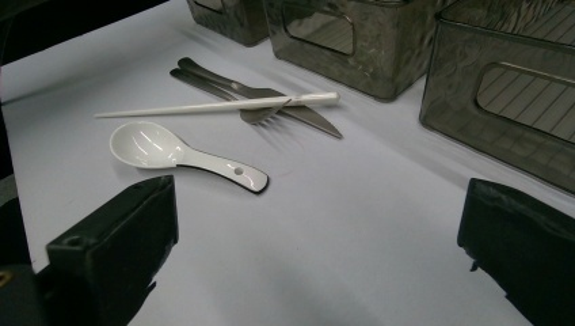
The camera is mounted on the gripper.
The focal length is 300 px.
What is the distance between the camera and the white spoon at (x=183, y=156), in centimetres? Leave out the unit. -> 22.3
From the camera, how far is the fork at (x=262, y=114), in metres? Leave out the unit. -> 0.251
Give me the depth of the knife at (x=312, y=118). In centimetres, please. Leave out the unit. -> 23.5
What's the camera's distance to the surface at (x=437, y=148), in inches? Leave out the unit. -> 7.6
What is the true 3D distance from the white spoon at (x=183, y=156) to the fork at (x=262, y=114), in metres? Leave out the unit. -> 0.073
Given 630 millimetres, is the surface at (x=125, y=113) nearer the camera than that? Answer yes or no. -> yes
